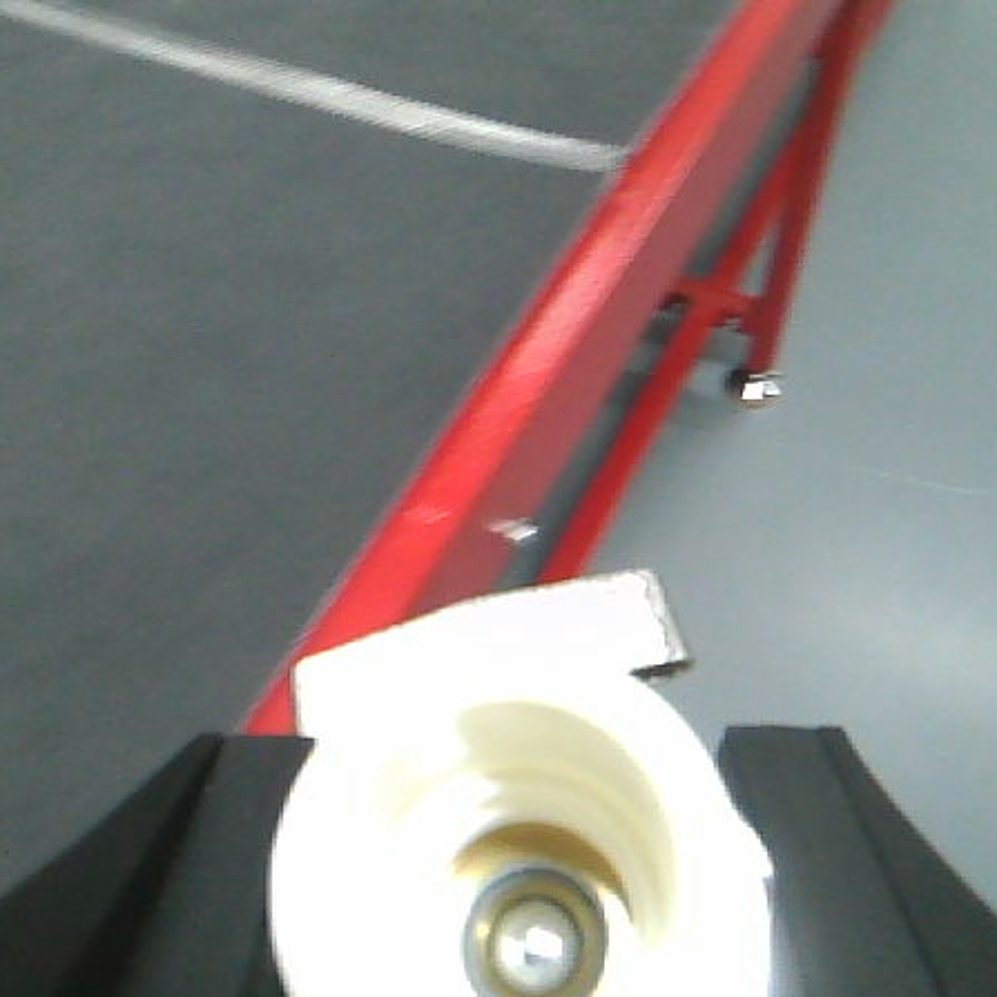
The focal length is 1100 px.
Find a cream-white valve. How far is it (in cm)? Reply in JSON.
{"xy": [518, 875], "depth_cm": 10.9}
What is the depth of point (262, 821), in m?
0.105
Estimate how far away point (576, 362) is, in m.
0.604
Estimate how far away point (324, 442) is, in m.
0.544
